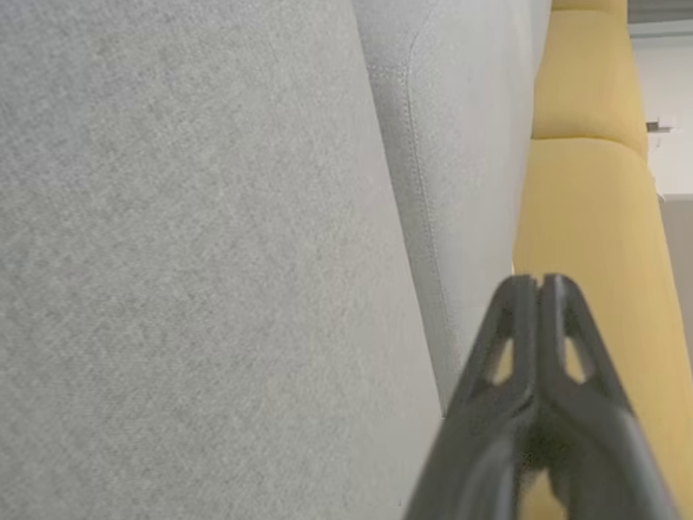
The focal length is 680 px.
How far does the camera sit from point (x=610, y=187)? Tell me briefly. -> In this image, the depth of point (x=610, y=187) is roughly 147.2cm.
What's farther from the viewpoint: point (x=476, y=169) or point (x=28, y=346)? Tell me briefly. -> Between point (x=476, y=169) and point (x=28, y=346), the greater distance from the camera belongs to point (x=476, y=169).
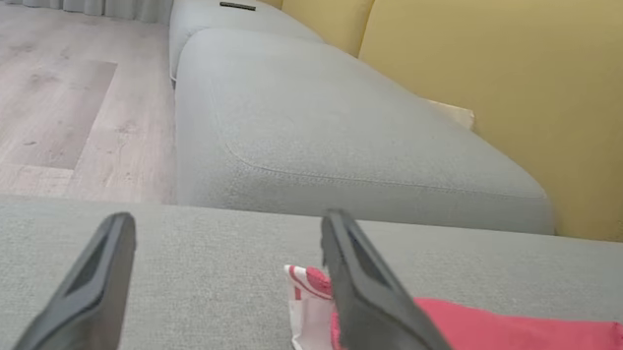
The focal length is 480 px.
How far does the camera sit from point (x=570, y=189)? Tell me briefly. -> In this image, the depth of point (x=570, y=189) is roughly 86.4cm.
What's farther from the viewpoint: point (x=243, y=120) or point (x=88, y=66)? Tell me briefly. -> Between point (x=243, y=120) and point (x=88, y=66), the greater distance from the camera belongs to point (x=88, y=66).
